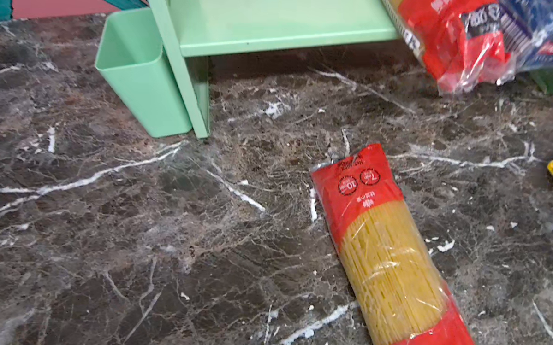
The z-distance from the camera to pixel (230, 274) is 31 centimetres.
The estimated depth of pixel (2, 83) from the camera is 47 centimetres.
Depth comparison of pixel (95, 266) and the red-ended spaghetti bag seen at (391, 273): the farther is pixel (95, 266).
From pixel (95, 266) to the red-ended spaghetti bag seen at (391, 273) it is 28 centimetres.
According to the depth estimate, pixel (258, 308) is 29 centimetres from the camera.
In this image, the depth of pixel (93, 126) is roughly 42 centimetres.
